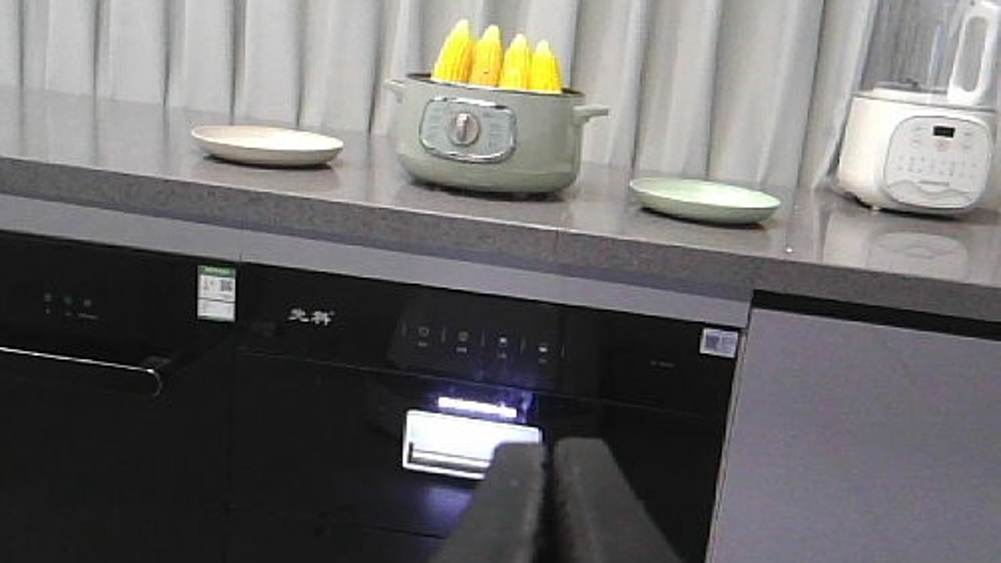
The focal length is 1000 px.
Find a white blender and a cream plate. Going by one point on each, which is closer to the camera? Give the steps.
White blender: pixel (920, 132), depth ≈ 145.1 cm
Cream plate: pixel (750, 208), depth ≈ 122.0 cm
Depths: 122.0 < 145.1
Closer: cream plate
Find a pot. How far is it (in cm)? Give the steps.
Position in the image: (463, 136)
Edges: (393, 126), (579, 146)
Size in the image = √((579 − 393)² + (146 − 126)²) = 187 px
Actual size ≈ 23.9 cm
Distance = focal length × actual size ÷ size in the image = 1000 × 23.9 ÷ 187 = 127.8 cm
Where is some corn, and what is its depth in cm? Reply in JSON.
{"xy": [459, 46], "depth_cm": 133.4}
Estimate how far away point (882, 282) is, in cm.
107.7
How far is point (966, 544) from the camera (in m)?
1.151
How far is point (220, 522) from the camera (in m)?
1.241
